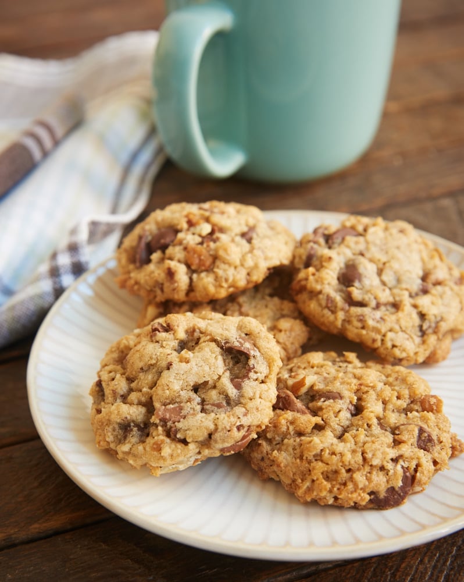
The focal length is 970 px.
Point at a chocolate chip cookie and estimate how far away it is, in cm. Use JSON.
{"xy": [184, 390], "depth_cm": 32.8}
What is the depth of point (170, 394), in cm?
32.7
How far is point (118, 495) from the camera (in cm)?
32.0
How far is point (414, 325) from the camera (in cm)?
37.1
